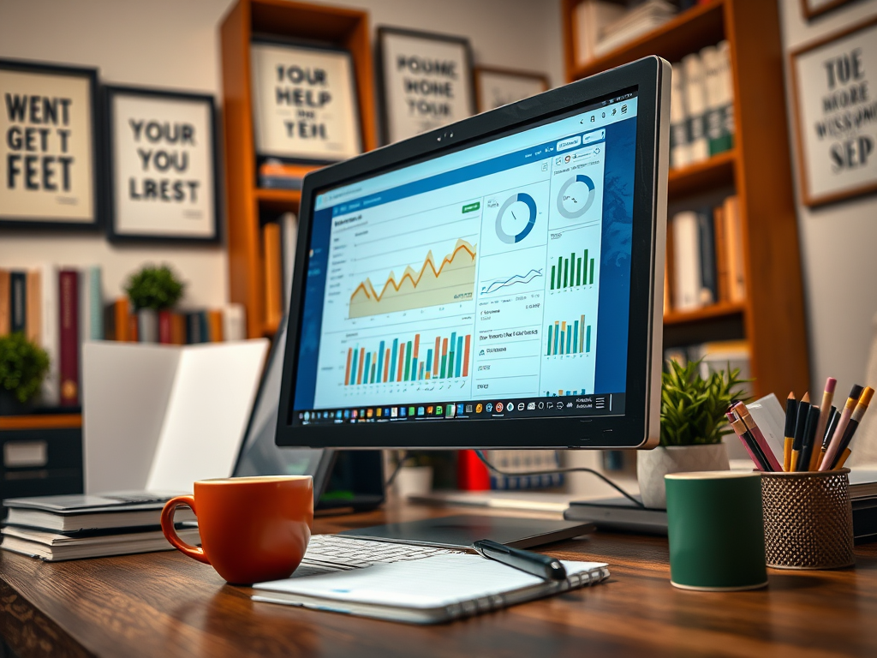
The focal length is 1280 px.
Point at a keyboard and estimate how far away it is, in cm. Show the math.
Pixel: (358, 553)
Edges: (301, 560), (463, 552)
Span in pixels = √((463 - 301)² + (560 - 552)²) = 162 px
Real span ≈ 13.8 cm
Depth = focal length · real span / span in pixels = 1280 · 13.8 / 162 = 109.0 cm
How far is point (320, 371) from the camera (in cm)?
135.1
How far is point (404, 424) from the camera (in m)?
1.233
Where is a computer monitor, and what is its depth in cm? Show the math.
Pixel: (490, 278)
Edges: (277, 439), (665, 148)
Span in pixels = √((665 - 277)² + (439 - 148)²) = 485 px
Real span ≈ 44.8 cm
Depth = focal length · real span / span in pixels = 1280 · 44.8 / 485 = 118.2 cm
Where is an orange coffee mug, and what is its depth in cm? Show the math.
Pixel: (247, 524)
Edges: (161, 528), (313, 521)
Span in pixels = √((313 - 161)² + (528 - 521)²) = 152 px
Real span ≈ 11.8 cm
Depth = focal length · real span / span in pixels = 1280 · 11.8 / 152 = 99.4 cm
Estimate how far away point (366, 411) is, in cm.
128.0
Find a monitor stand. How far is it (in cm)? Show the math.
Pixel: (474, 532)
Edges: (339, 534), (592, 530)
Span in pixels = √((592 - 339)² + (534 - 530)²) = 253 px
Real span ≈ 23.8 cm
Depth = focal length · real span / span in pixels = 1280 · 23.8 / 253 = 120.4 cm
